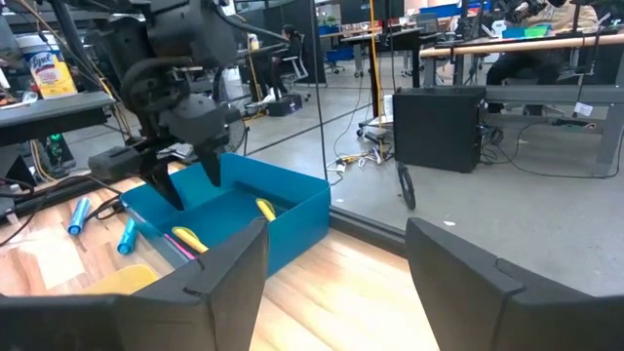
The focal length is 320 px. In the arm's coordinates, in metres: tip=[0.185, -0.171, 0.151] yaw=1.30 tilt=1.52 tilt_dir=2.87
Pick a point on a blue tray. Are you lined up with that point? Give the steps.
Blue tray: at (219, 211)
Spot straight below the gripper: below the picture
Error right in the picture ≈ -0.176 m
Error up in the picture ≈ 0.354 m
Picture right, in the arm's axes = (cos(yaw), sin(yaw)) = (cos(1.30), sin(1.30)) = (0.267, 0.964)
Picture up, in the arm's axes = (-sin(yaw), cos(yaw)) = (-0.964, 0.267)
Move = error right × picture right + error up × picture up = -0.176 × (0.267, 0.964) + 0.354 × (-0.964, 0.267) = (-0.388, -0.075) m
Target = tip + move = (0.185, -0.171) + (-0.388, -0.075) = (-0.203, -0.246) m
Distance to move = √((-0.388)² + (-0.075)²) = 0.395 m
Lined up (within 0.02 m)? 0.395 ≥ 0.02, so no
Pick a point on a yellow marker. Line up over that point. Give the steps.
Yellow marker: at (182, 232)
Spot straight below the gripper: below the picture
Error right in the picture ≈ -0.202 m
Error up in the picture ≈ 0.272 m
Picture right, in the arm's axes = (cos(yaw), sin(yaw)) = (cos(1.30), sin(1.30)) = (0.267, 0.964)
Picture up, in the arm's axes = (-sin(yaw), cos(yaw)) = (-0.964, 0.267)
Move = error right × picture right + error up × picture up = -0.202 × (0.267, 0.964) + 0.272 × (-0.964, 0.267) = (-0.316, -0.122) m
Target = tip + move = (0.185, -0.171) + (-0.316, -0.122) = (-0.131, -0.293) m
Distance to move = √((-0.316)² + (-0.122)²) = 0.339 m
Already lined up (within 0.02 m)? 0.339 ≥ 0.02, so no
